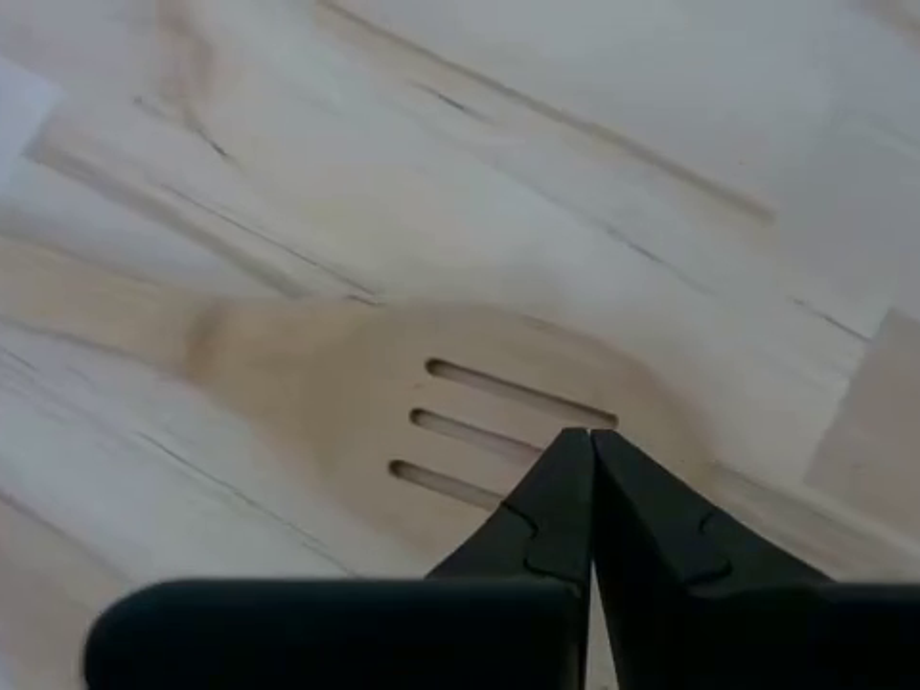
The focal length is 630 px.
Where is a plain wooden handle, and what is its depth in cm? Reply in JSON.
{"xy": [4, 276], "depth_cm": 16.5}
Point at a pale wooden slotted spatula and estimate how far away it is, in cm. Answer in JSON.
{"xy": [426, 393], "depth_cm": 14.8}
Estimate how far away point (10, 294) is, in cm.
16.4
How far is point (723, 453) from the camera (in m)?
0.139
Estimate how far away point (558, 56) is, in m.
0.157
